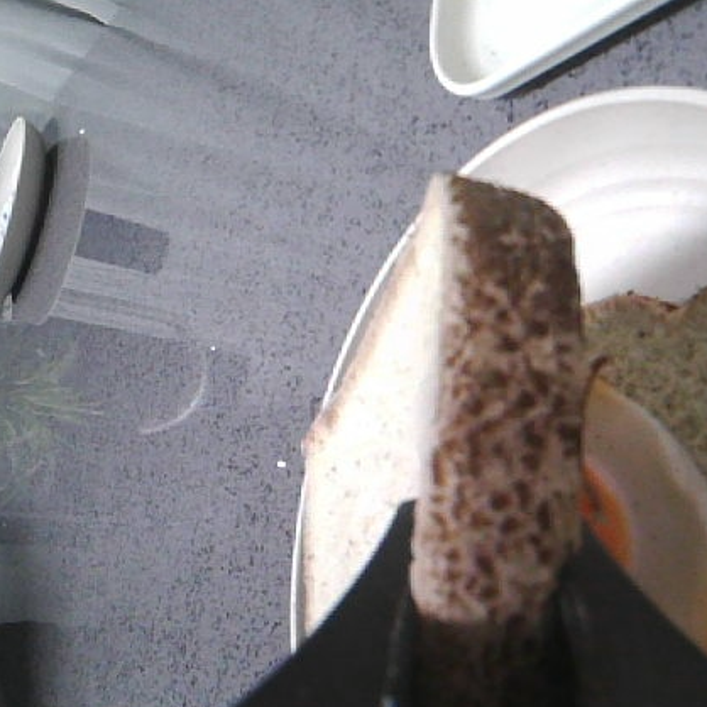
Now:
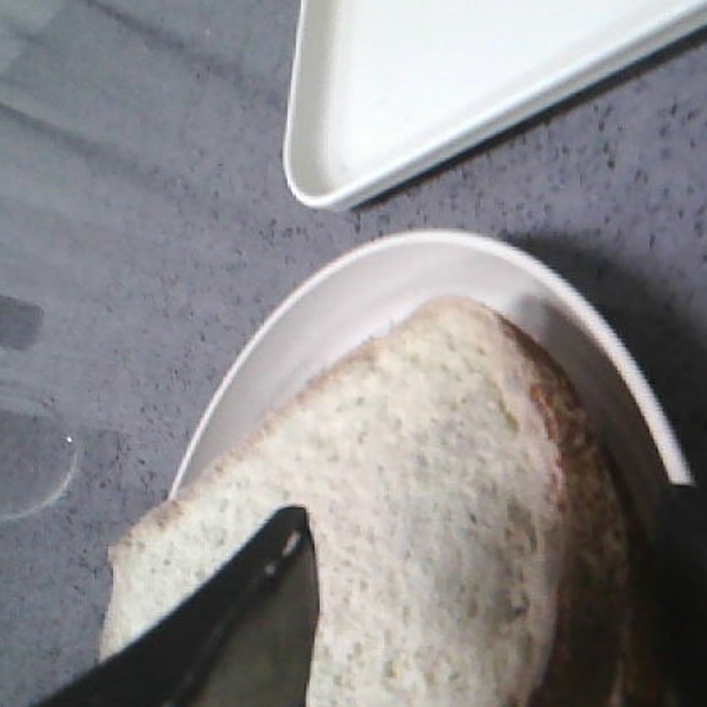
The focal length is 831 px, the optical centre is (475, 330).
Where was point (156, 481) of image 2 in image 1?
[303, 385]
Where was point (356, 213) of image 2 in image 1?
[508, 101]
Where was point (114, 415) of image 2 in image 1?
[256, 324]
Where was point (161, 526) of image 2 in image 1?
[329, 421]
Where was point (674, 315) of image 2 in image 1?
out of view
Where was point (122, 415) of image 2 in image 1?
[265, 324]
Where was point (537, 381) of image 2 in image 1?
moved
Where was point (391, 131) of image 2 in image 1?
[549, 8]
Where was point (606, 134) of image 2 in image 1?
out of view
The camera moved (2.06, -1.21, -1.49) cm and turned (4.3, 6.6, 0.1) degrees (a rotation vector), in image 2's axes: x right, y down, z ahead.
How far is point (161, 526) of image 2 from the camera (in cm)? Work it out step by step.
Match in image 1: (329, 421)
Lens distortion: small
Without the rotation = (329, 421) rotated by (-4.3, -6.6, -0.1) degrees = (226, 489)
Disparity in x = 226 - 161 = 65 px
Pixels from centre = 226 - 475 = -249 px
Depth = (focal length * move right - pixels from centre * move ahead) / disparity = (831 * 2.06 - (-249) * (-1.49)) / 65 = (1711.86 - 371.01) / 65 = 1340.85 / 65 = 20.6 cm
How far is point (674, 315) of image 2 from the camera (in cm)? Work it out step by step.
Match in image 1: out of view, so can't triangulate
Estimated depth: about 17.7 cm
